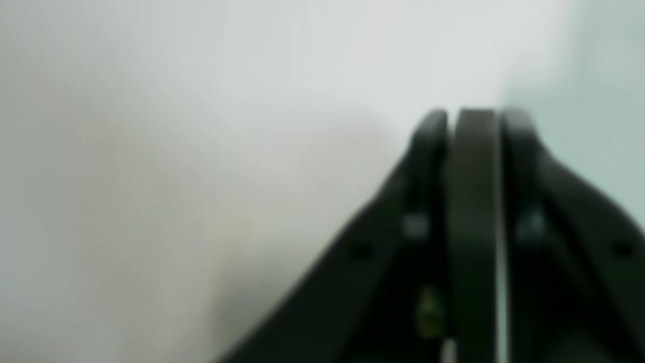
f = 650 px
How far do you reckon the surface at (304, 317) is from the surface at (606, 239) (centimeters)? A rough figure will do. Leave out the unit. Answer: 4
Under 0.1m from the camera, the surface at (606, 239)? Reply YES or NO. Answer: YES
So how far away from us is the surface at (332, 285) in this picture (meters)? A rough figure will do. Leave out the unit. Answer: 0.08
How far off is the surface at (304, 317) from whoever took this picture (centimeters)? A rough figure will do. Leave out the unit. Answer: 7
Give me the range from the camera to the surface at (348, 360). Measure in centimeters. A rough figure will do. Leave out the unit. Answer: 7
